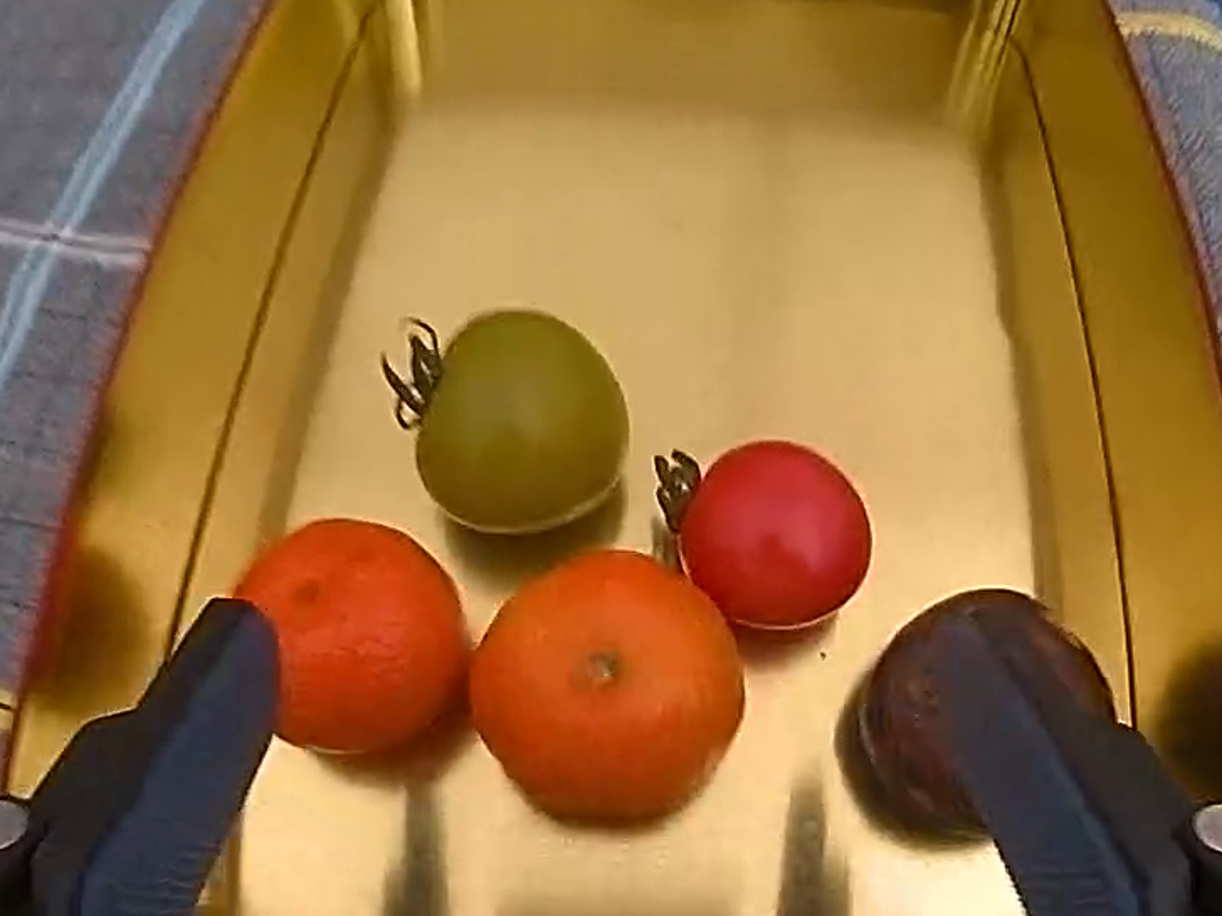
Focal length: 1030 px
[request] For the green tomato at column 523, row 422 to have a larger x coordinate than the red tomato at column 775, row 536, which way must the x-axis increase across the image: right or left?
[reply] left
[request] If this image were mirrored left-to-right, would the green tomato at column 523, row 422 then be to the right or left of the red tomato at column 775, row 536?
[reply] right
